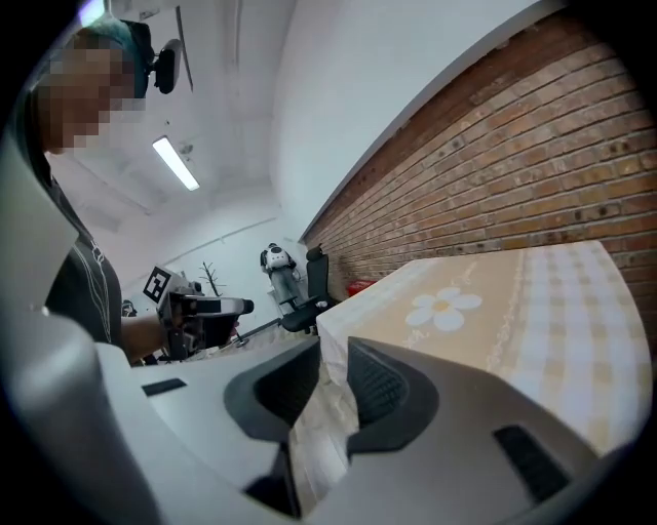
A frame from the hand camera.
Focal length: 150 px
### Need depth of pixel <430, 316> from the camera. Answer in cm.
Approximately 30.9 centimetres.

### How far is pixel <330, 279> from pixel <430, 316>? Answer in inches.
Approximately 94.5 inches.

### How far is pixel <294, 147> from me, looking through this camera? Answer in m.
Approximately 1.527 metres.

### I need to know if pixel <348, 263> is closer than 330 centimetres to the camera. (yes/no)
Yes.

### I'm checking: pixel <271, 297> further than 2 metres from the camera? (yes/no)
Yes.

